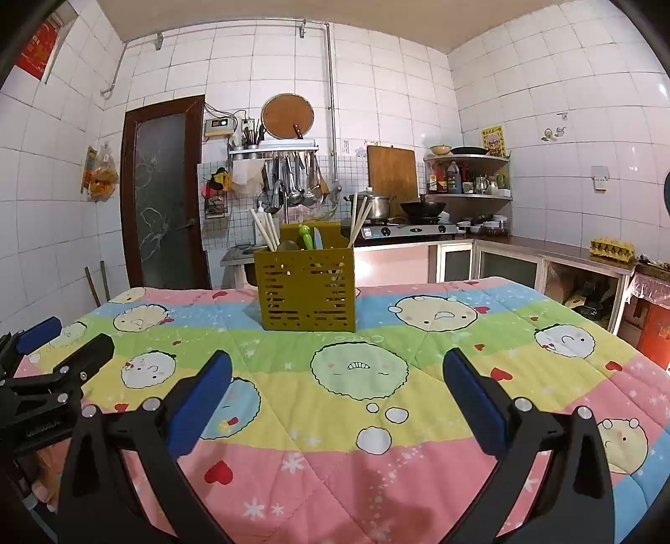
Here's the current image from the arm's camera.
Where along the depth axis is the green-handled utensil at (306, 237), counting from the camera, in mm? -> 425 mm or so.
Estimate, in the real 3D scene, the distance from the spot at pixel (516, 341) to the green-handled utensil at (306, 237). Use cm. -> I get 36.3 cm.
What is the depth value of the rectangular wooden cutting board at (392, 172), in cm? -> About 187.2 cm from the camera.
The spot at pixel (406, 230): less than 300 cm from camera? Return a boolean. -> true
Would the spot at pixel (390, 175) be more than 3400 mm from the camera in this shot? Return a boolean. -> false
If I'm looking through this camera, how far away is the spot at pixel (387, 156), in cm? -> Looks like 183.7 cm.
